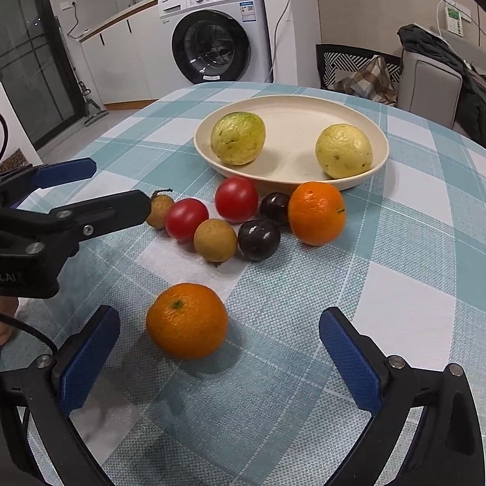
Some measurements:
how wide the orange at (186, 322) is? About 38 mm
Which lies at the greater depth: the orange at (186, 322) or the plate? The plate
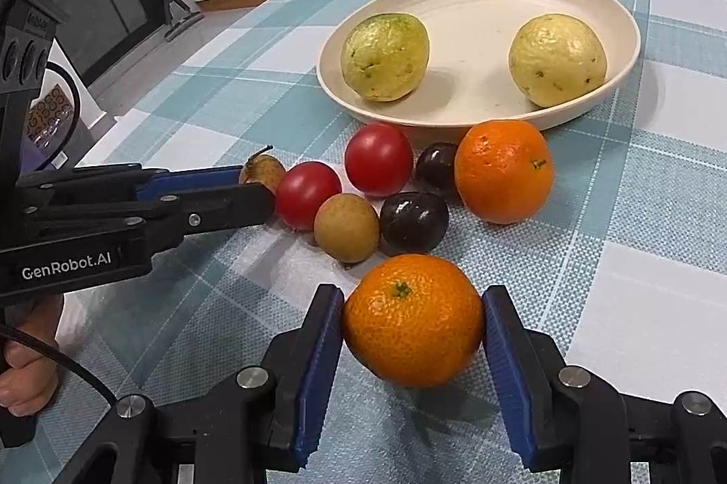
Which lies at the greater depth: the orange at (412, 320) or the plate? The plate
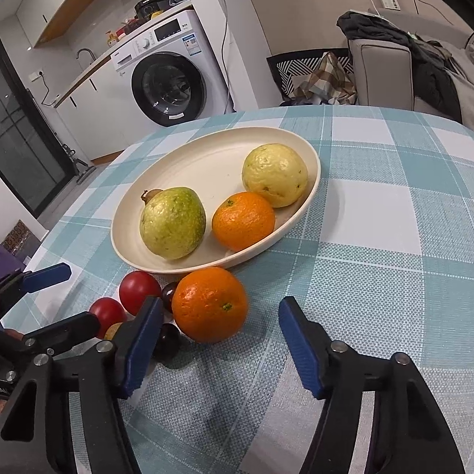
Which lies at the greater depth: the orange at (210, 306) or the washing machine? The washing machine
